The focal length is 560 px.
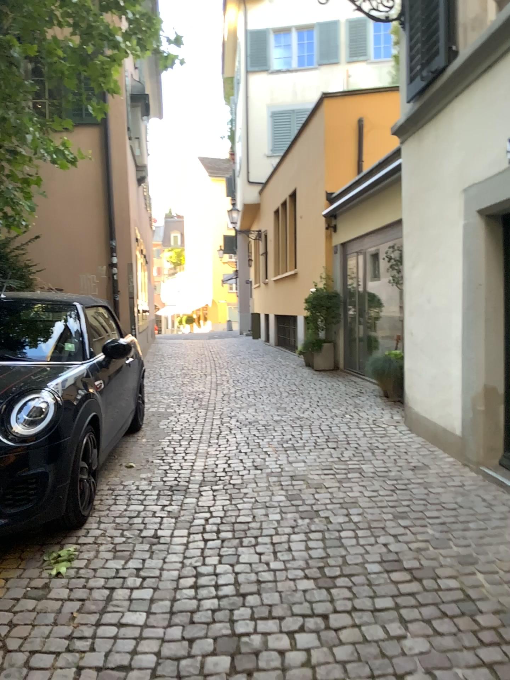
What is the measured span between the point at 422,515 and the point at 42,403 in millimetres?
2296

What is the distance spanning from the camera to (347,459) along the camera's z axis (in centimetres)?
460

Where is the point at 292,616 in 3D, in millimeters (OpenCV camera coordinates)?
(161, 1193, 2369)

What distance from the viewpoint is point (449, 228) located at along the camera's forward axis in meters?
4.43

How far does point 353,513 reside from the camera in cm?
348

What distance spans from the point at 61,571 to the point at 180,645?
90 cm

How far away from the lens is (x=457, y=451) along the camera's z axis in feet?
14.4

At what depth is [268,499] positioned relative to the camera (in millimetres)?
3775

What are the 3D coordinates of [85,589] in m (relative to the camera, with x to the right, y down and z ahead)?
(-0.79, 1.20, 2.63)

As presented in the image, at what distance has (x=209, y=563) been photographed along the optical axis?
2.90 m

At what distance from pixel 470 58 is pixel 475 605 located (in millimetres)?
3399

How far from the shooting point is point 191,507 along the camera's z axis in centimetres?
368

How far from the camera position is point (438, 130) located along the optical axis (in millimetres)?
4629

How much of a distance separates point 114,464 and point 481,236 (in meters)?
3.30

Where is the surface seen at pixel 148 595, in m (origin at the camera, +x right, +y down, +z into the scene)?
(-0.48, 1.21, 2.59)

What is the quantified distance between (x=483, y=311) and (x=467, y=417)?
793 millimetres

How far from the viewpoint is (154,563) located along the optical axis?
291 centimetres

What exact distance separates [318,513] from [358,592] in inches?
38.6
